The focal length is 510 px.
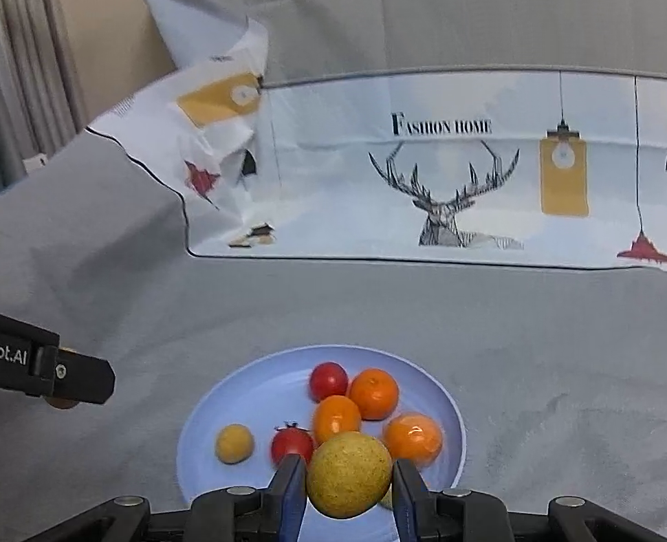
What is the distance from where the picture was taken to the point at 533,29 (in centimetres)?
54.6

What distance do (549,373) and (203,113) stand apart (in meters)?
0.514

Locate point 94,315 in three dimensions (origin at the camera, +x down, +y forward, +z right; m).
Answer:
(0.036, 0.454, -0.228)

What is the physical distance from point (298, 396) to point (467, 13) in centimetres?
49.1

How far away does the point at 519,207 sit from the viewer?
61.0 centimetres

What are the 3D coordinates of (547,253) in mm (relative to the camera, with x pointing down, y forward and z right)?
(-25, 537, 235)

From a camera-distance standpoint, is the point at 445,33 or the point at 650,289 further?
the point at 445,33

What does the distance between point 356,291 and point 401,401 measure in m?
0.168

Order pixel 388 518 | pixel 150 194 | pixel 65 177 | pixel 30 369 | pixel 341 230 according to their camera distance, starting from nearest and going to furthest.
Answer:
pixel 30 369, pixel 388 518, pixel 65 177, pixel 150 194, pixel 341 230

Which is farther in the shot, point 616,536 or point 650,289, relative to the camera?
point 650,289

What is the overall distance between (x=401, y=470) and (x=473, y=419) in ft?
0.852

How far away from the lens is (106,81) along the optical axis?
965 mm

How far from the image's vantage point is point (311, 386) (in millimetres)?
389

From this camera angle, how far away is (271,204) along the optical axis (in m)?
0.709

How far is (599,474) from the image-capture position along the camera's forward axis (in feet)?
0.954

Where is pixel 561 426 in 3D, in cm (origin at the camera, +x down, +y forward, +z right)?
(10.9, 33.4, 16.5)

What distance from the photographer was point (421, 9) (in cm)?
58.1

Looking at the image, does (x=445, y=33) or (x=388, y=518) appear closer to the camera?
(x=388, y=518)

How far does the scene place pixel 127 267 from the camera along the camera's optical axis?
49.9cm

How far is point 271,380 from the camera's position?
1.315ft

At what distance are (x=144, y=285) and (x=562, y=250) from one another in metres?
0.458

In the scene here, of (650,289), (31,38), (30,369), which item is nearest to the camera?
(30,369)

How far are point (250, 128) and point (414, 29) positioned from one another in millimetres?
252
